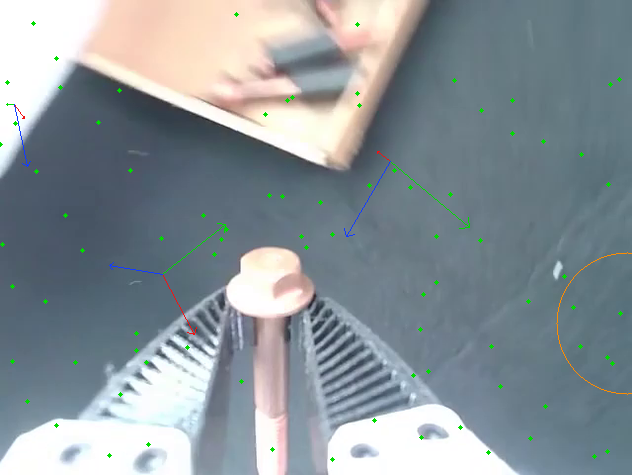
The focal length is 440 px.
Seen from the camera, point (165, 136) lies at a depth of 10.4 inches.
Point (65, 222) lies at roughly 11.6 inches from the camera.
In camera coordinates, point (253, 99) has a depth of 9.3 inches.
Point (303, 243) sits 9.6 inches from the camera.
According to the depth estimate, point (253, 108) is 9.3 inches from the camera.
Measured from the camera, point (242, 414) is 10.4 inches away.
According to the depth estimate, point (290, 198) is 9.6 inches from the camera.
